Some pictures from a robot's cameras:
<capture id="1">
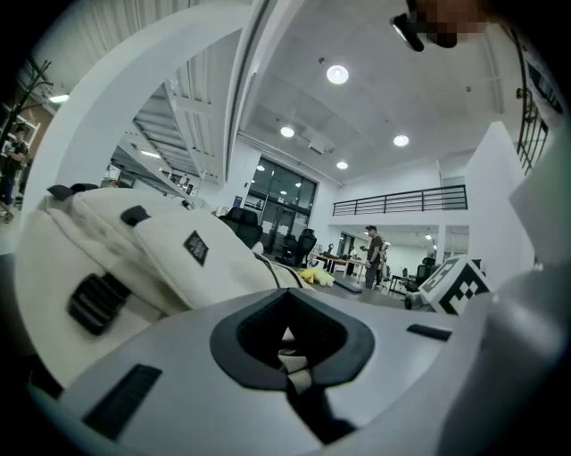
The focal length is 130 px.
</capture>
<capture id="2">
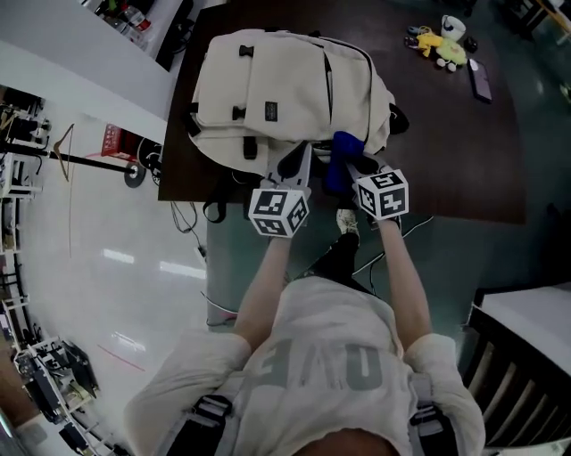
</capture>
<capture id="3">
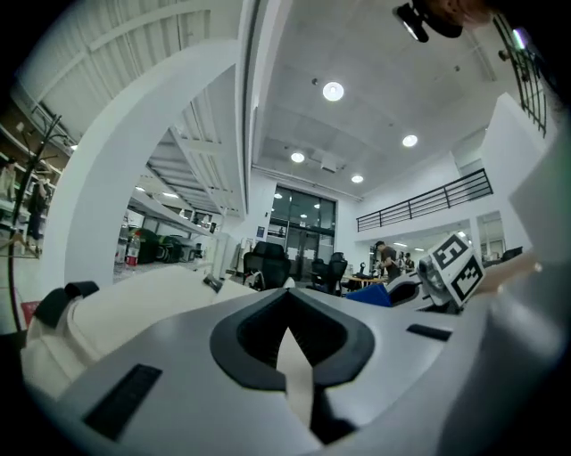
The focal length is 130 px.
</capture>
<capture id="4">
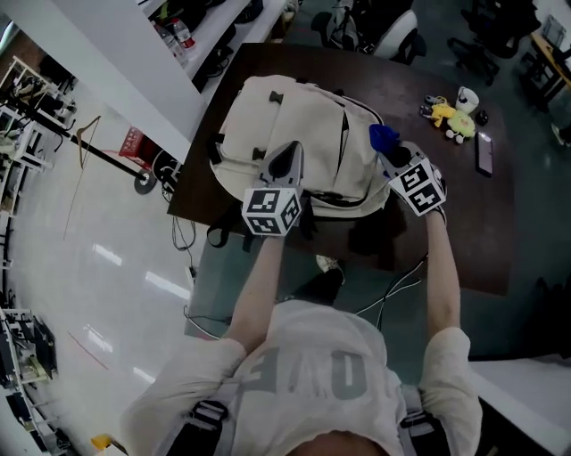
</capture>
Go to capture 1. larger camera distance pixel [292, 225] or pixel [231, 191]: pixel [292, 225]
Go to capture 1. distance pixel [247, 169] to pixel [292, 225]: 346 centimeters
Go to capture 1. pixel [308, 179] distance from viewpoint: 722 centimeters
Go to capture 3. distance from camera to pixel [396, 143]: 400 centimeters
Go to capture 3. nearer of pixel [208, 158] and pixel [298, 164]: pixel [208, 158]
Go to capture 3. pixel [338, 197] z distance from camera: 710 centimeters
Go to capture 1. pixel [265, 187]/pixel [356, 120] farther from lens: pixel [265, 187]
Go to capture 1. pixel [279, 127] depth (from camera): 541 centimeters
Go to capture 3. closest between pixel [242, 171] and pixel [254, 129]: pixel [242, 171]
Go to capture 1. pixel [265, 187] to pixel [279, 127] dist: 290 centimeters
